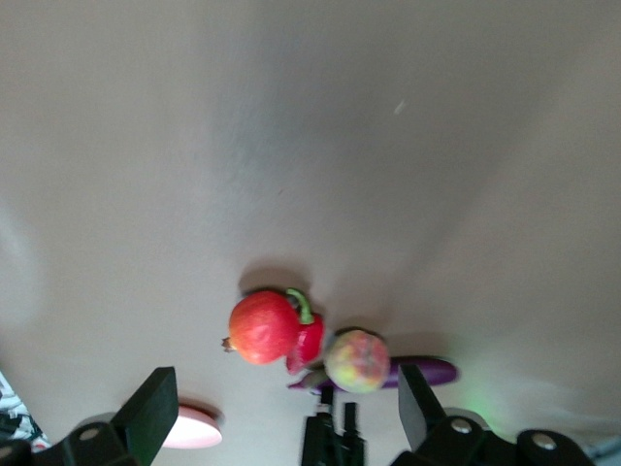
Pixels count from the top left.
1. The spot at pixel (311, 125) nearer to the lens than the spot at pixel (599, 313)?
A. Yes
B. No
A.
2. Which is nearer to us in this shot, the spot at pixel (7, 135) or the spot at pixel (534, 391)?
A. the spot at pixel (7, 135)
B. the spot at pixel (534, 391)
A.
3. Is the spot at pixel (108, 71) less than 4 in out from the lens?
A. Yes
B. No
B.
